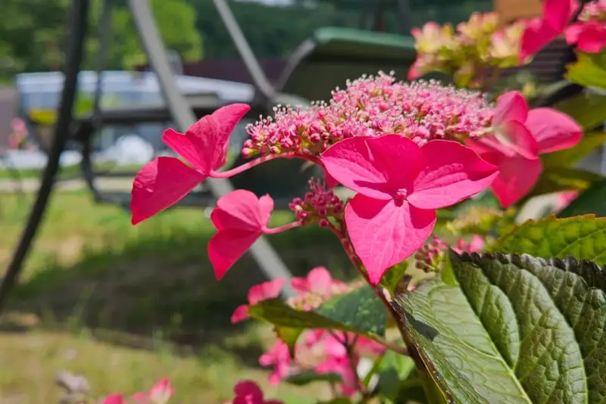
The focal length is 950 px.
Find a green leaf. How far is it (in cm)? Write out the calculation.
Position in the image: (327, 315)
Edges: (251, 316), (386, 313)
Apparent size = sqrt((386 - 251)^2 + (316 - 313)^2) = 135 px
Physical size: about 4.3 cm
Distance from the camera = focal length * physical size / apparent size = 950 * 4.3 / 135 = 30.3 cm
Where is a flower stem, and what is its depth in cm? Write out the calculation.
Position in the image: (263, 160)
Edges: (210, 174), (318, 157)
Apparent size = sqrt((318 - 210)^2 + (174 - 157)^2) = 109 px
Physical size: about 3.0 cm
Distance from the camera = focal length * physical size / apparent size = 950 * 3.0 / 109 = 26.1 cm
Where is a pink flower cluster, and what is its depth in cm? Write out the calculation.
Position in the image: (364, 162)
Edges: (134, 195), (579, 138)
Apparent size = sqrt((579 - 134)^2 + (195 - 138)^2) = 449 px
Physical size: about 12.1 cm
Distance from the camera = focal length * physical size / apparent size = 950 * 12.1 / 449 = 25.6 cm
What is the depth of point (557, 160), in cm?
44.8
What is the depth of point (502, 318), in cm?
25.5
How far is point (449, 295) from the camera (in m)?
0.262
